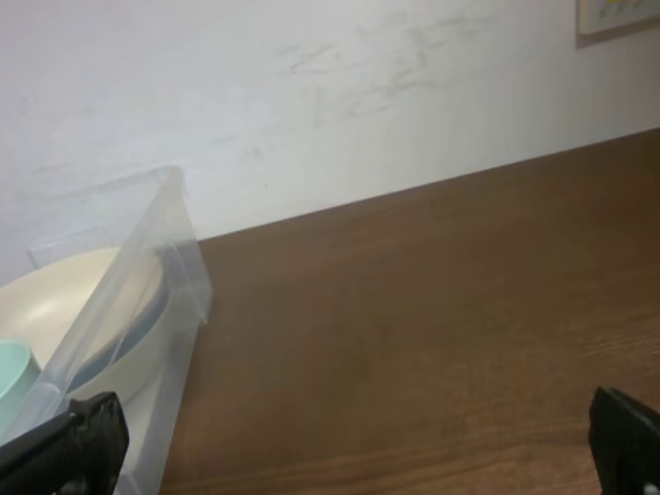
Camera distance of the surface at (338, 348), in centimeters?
38.1
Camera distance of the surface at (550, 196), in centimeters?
51.2
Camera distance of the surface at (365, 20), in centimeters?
53.1
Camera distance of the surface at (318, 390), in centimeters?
34.4
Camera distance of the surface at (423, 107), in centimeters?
57.9
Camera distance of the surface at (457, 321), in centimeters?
37.1
